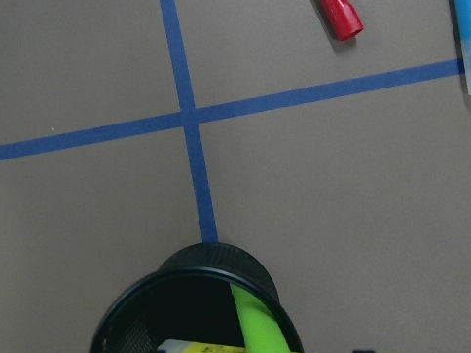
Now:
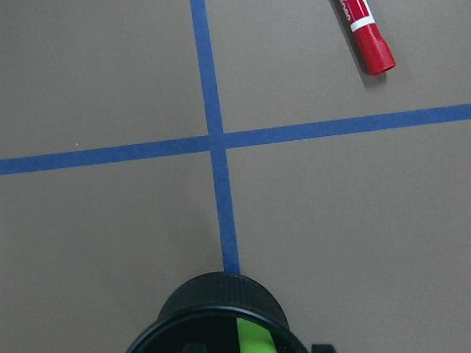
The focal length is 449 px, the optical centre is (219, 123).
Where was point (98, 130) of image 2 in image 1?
[73, 114]
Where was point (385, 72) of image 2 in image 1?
[355, 36]
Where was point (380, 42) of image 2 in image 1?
[347, 6]
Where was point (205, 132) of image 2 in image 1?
[177, 109]
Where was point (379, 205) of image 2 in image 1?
[354, 170]
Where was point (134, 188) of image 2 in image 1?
[111, 168]
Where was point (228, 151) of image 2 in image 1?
[200, 125]
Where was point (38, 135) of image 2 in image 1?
[15, 122]
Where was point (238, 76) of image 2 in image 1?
[207, 50]
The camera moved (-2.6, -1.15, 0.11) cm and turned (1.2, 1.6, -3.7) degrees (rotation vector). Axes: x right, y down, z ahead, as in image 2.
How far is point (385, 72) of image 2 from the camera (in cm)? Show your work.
Same point in image 1: (355, 36)
Lens distortion: small
Without the rotation = (355, 36) rotated by (-1.2, -1.6, 3.7) degrees = (346, 55)
Disparity in x = 346 - 385 = -39 px
Pixels from centre = 346 - 219 = 127 px
Depth = (focal length * move right - pixels from centre * move ahead) / disparity = (449 * (-2.6) - 127 * 0.11) / (-39) = (-1167.4 - 13.97) / (-39) = -1181.37 / (-39) = 30.3 cm
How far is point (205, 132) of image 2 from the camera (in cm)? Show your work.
Same point in image 1: (177, 109)
Lens distortion: small
Without the rotation = (177, 109) rotated by (-1.2, -1.6, 3.7) degrees = (165, 115)
Disparity in x = 165 - 205 = -40 px
Pixels from centre = 165 - 219 = -54 px
Depth = (focal length * move right - pixels from centre * move ahead) / disparity = (449 * (-2.6) - (-54) * 0.11) / (-40) = (-1167.4 - (-5.94)) / (-40) = -1161.46 / (-40) = 29.0 cm
